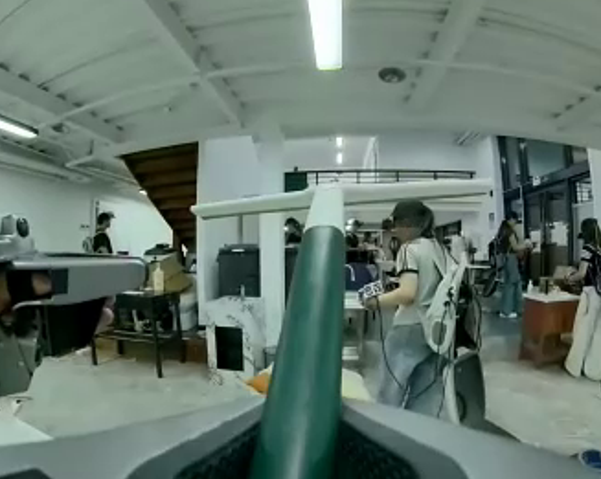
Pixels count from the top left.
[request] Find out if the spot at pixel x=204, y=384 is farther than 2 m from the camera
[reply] yep
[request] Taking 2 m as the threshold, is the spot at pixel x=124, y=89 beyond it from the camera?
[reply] yep
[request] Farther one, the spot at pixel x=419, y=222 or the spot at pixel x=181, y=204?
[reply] the spot at pixel x=181, y=204
